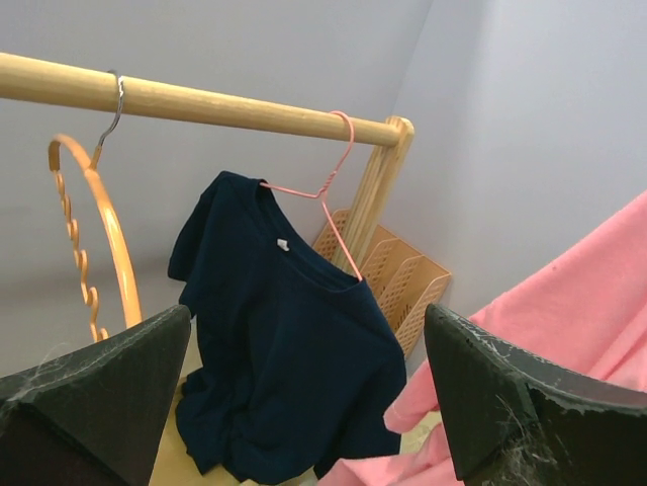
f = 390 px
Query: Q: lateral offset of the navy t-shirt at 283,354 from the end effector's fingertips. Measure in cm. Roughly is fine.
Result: I'd say 6 centimeters left.
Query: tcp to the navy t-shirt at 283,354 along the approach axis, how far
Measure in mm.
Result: Something like 184 millimeters.
